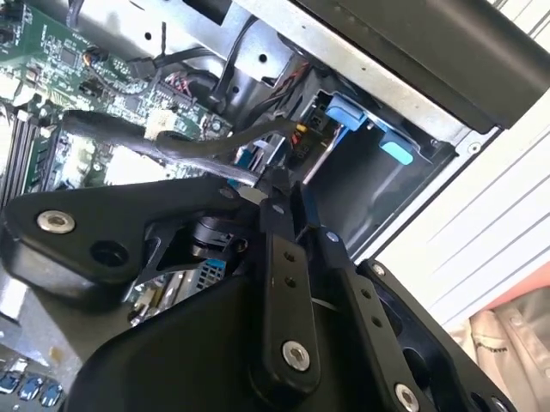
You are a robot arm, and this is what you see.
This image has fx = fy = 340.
How far is the spot at pixel column 295, row 116 from where the picture was taken, in centimetres?
17.1cm
How far is the spot at pixel column 366, row 299 from where the picture was taken, in centimetres?
8.8cm
How far is the spot at pixel column 161, row 264 from where the picture was taken, in centimetres?
9.7cm
How far is the spot at pixel column 502, row 322 from where the picture was taken, in centimetres?
57.5cm
How far is the spot at pixel column 406, row 48 from where the picture was taken, in centimetres?
12.6cm
How far is the spot at pixel column 268, row 134 from where the picture was taken, in centimetres?
15.5cm
How long would a straight line from the spot at pixel column 161, row 264 to the spot at pixel column 467, row 104 be, in centimetres?
13.1cm
